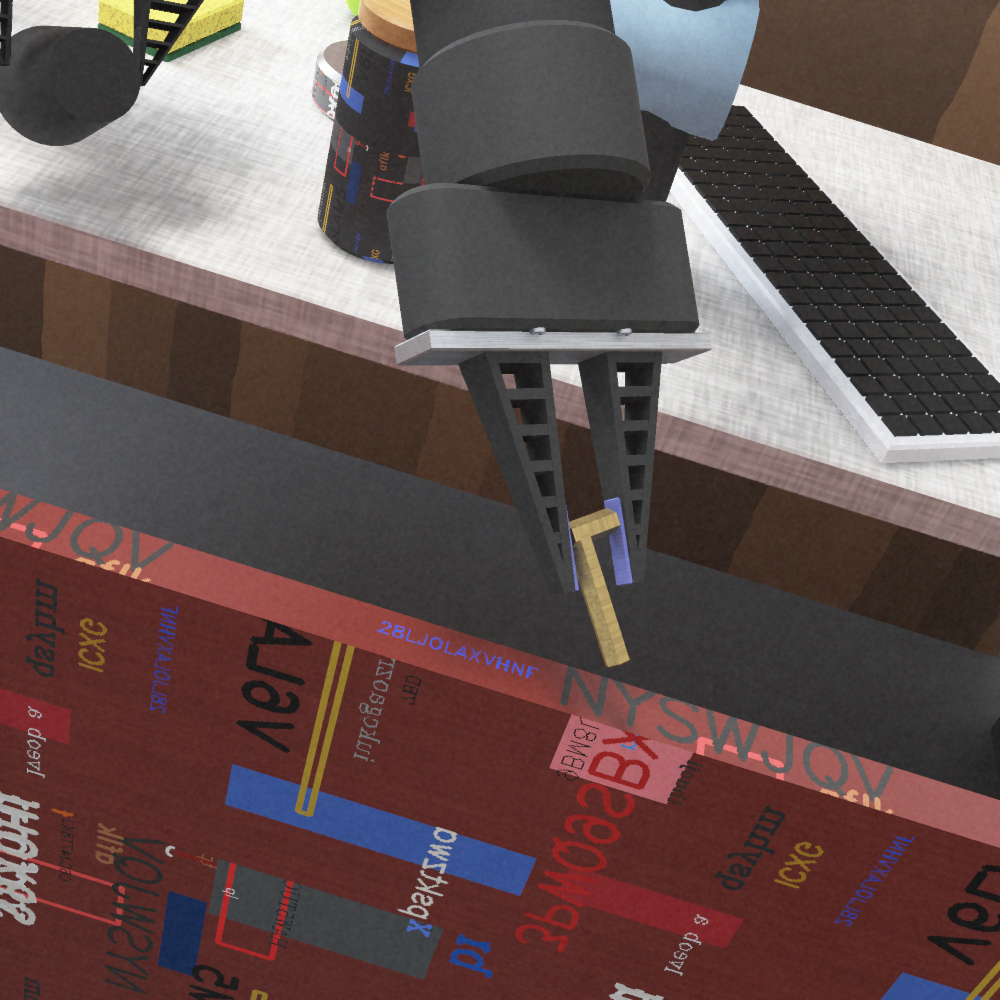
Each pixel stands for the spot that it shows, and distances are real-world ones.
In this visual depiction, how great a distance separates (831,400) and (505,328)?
1.601ft

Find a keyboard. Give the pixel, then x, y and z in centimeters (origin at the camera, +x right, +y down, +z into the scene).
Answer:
[838,300], at (22.4, -13.2, 90.6)

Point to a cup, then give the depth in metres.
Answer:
(66, 83), 0.685 metres

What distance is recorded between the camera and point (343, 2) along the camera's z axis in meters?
1.128

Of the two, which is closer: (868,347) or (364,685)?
(364,685)

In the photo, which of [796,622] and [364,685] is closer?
[364,685]

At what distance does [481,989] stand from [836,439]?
41.6 centimetres

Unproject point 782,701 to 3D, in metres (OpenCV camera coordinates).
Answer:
(0.325, 0.232, 1.574)

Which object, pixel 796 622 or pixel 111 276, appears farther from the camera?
pixel 796 622

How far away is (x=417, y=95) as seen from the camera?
1.377 feet

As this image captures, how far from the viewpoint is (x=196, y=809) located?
0.491 metres

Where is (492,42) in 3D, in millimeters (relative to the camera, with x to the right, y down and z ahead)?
(-2, -133, 398)

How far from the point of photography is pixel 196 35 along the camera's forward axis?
0.987 metres

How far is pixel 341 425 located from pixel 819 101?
68.8 cm

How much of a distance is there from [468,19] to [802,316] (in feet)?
1.689

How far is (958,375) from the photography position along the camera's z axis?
868 mm

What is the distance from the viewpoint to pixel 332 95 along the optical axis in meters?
0.949

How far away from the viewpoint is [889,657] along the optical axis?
1676 mm

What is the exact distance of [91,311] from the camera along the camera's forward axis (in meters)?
1.659
